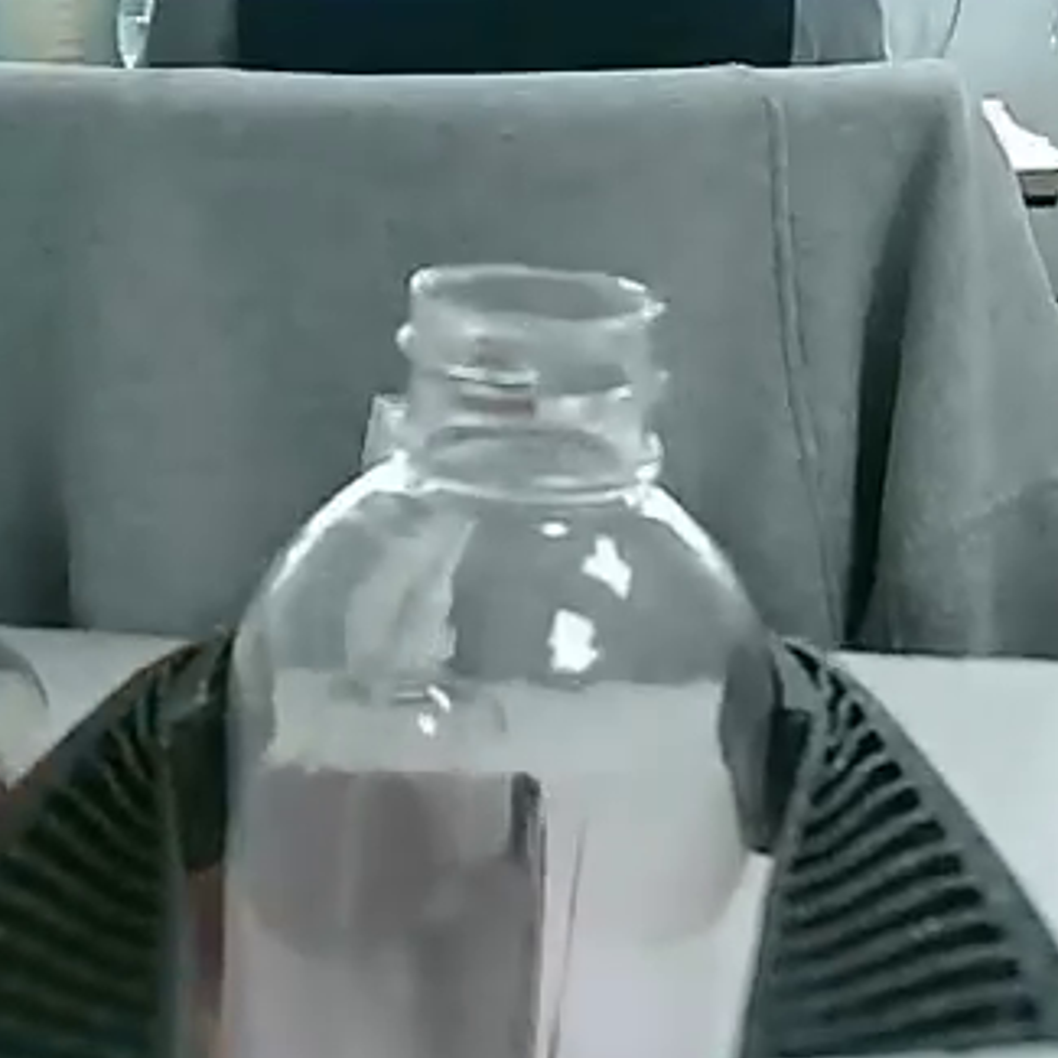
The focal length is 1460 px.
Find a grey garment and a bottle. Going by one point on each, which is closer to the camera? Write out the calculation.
Grey garment: pixel (112, 294), depth ≈ 52.2 cm
Bottle: pixel (502, 672), depth ≈ 11.8 cm
Comparison: 11.8 < 52.2
Closer to the camera: bottle
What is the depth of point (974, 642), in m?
0.544
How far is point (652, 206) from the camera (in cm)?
48.7
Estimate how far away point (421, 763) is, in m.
0.117
